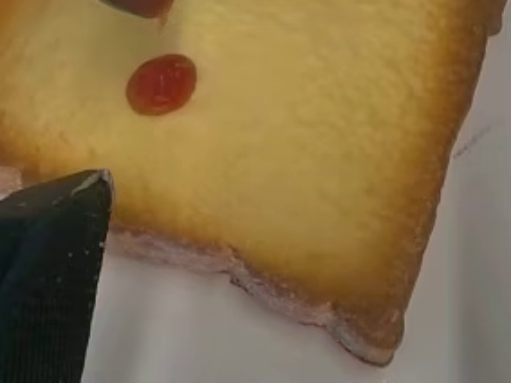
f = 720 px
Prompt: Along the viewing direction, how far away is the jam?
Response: 0.17 m

